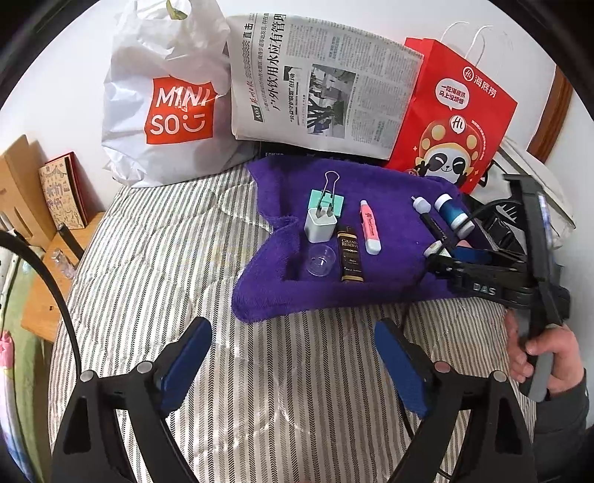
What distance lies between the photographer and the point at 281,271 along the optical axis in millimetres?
178

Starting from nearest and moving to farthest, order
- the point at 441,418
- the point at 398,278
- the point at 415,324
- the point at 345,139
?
1. the point at 441,418
2. the point at 415,324
3. the point at 398,278
4. the point at 345,139

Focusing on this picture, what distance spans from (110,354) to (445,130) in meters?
0.53

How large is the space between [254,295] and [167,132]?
210 mm

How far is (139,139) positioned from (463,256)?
1.448 feet

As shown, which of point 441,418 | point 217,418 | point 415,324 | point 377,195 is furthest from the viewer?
point 377,195

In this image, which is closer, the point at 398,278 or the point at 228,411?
the point at 228,411

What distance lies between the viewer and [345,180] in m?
0.32

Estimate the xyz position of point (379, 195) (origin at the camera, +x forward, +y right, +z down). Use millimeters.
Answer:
(323, 133, -96)

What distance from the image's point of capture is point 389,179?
32.3 centimetres

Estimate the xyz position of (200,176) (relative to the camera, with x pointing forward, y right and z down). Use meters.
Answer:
(0.299, -0.136, -0.120)

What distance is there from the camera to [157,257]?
216mm

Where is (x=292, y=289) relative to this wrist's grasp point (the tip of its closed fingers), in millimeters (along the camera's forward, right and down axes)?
(46, 0, -10)

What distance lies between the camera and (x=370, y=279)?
0.23 meters

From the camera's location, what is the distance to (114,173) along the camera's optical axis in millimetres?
251

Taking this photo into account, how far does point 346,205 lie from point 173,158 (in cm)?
23.8

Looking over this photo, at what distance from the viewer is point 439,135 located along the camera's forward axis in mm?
279

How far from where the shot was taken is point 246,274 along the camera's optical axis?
0.600 feet

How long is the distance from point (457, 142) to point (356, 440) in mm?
442

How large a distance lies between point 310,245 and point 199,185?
0.18 m

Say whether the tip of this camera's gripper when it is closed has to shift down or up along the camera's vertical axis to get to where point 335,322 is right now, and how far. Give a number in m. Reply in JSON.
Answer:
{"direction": "down", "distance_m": 0.024}

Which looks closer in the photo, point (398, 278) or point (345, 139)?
point (398, 278)

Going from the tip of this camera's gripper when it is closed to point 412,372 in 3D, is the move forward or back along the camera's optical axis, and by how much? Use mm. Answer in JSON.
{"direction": "back", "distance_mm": 61}

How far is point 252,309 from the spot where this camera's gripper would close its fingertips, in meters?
0.07

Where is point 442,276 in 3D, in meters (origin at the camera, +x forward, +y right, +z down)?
(0.210, 0.163, 0.020)

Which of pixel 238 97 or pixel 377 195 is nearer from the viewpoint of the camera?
pixel 238 97

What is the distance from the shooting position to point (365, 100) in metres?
0.25
